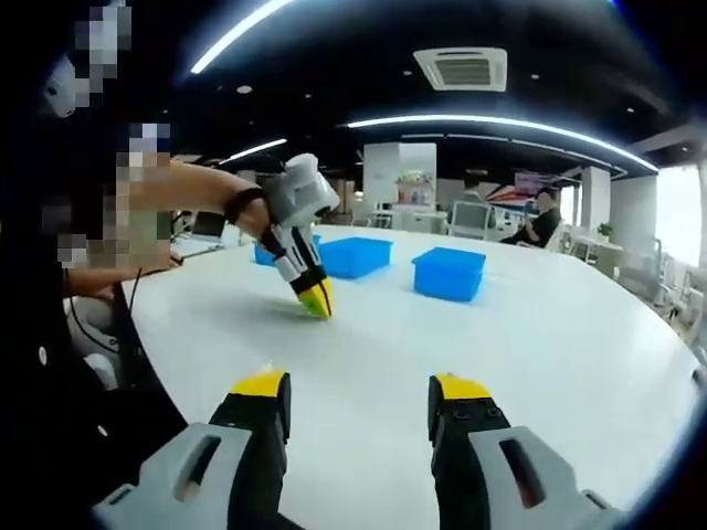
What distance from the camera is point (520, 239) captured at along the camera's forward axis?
1898 mm

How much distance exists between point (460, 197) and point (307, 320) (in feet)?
8.861

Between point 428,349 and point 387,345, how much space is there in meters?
0.046

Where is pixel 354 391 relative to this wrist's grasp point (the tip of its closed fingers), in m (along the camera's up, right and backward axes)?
(-0.051, -0.016, -0.051)

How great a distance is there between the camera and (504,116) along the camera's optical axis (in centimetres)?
255.5

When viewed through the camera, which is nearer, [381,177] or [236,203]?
[236,203]

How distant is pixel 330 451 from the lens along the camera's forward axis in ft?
0.390

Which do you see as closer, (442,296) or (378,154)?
(442,296)

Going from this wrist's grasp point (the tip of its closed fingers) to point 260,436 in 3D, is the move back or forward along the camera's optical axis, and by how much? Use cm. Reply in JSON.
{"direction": "back", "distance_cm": 7.5}

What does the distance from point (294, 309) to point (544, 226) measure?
224.4 centimetres

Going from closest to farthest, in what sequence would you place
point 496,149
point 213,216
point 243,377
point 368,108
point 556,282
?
point 243,377, point 556,282, point 213,216, point 368,108, point 496,149

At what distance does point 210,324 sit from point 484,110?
3970mm

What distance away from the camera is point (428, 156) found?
3.813 m

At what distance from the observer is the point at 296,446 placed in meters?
0.119

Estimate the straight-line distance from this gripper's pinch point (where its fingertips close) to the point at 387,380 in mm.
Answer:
81

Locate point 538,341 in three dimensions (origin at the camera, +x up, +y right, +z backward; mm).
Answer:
(-98, 232, -224)

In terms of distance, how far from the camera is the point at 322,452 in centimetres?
11.7

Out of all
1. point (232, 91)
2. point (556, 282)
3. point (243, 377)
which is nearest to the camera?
point (243, 377)

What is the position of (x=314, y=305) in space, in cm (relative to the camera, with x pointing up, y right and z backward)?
(-4.8, -5.6, -28.3)

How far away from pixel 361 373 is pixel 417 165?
4332 millimetres

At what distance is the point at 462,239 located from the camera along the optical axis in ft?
3.319

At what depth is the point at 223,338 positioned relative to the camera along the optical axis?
238 millimetres

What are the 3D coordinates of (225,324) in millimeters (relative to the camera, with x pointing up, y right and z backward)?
(-78, -180, -270)

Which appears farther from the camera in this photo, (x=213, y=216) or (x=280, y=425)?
(x=213, y=216)

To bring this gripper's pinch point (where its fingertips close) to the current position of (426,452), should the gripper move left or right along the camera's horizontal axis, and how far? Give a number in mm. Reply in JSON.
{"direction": "right", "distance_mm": 34}

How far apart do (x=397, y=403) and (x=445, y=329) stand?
0.141 meters

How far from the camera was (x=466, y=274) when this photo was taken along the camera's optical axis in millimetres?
348
